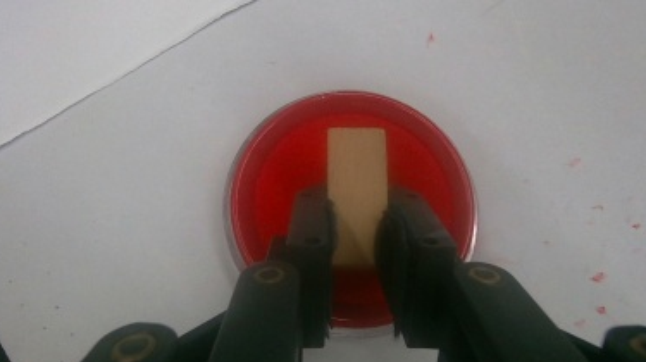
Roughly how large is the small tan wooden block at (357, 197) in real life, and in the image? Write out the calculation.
Actual size ≈ 3.4 cm
Edge pixels: (357, 128), (357, 264)
Size in pixels = 264 - 128 = 136 px
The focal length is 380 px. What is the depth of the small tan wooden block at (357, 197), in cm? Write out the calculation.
Depth = focal length * actual size / size in pixels = 380 * 3.4 / 136 = 9.5 cm
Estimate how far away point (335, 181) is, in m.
0.095
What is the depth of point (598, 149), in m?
0.143
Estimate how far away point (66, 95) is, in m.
0.134
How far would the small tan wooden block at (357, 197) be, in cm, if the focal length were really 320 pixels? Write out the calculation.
Depth = focal length * actual size / size in pixels = 320 * 3.4 / 136 = 8.0 cm
